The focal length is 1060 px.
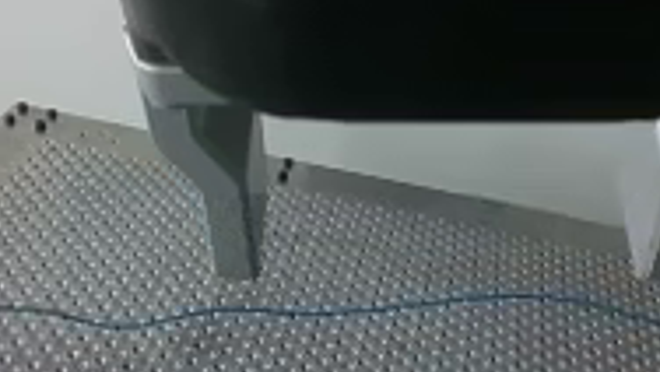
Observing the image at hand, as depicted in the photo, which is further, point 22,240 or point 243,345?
point 22,240

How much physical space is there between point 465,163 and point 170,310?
0.800 metres

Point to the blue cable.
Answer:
(408, 303)

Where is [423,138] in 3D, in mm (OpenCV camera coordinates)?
(134, -69, 1534)

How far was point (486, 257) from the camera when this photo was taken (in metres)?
0.952

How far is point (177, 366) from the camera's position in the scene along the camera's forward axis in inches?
29.86

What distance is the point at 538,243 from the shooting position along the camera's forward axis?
0.992 metres

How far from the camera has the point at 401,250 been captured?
37.11 inches

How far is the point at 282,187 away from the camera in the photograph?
101.0 centimetres

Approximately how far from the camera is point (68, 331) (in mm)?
776

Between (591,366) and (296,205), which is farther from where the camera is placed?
(296,205)

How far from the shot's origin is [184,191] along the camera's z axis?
0.979 meters

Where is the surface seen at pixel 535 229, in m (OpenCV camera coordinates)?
(0.197, 0.042, 1.014)

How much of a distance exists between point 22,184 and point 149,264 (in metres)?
0.163

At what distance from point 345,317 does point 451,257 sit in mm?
146

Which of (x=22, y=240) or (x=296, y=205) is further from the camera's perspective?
(x=296, y=205)

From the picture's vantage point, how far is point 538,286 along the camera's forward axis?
92.5 centimetres

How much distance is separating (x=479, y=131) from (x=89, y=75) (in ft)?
1.876
